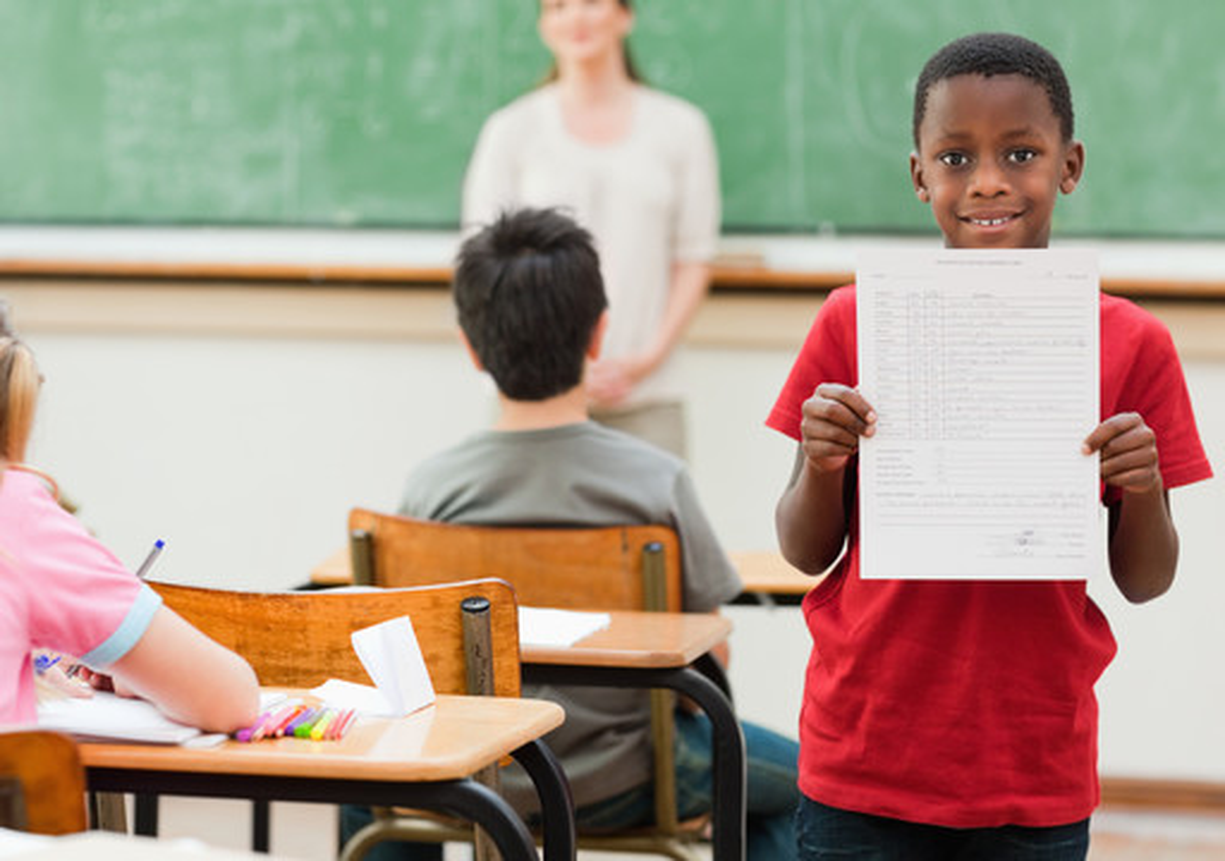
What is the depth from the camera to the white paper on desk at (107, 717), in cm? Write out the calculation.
Edges: (36, 718), (198, 733)
Real size parallel to the image plane ≈ 16.4 cm
Apparent size = sqrt((198 - 36)^2 + (733 - 718)^2) = 163 px
Focal length ≈ 3140 px
Depth = focal length * real size / apparent size = 3140 * 16.4 / 163 = 315.9 cm
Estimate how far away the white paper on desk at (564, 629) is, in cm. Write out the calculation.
Edges: (517, 618), (610, 624)
Real size parallel to the image plane ≈ 10.7 cm
Apparent size = sqrt((610 - 517)^2 + (624 - 618)^2) = 93 px
Depth = focal length * real size / apparent size = 3140 * 10.7 / 93 = 361.3 cm
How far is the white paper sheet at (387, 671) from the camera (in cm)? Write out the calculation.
Edges: (378, 623), (409, 714)
Real size parallel to the image plane ≈ 9.9 cm
Apparent size = sqrt((409 - 378)^2 + (714 - 623)^2) = 96 px
Depth = focal length * real size / apparent size = 3140 * 9.9 / 96 = 323.8 cm
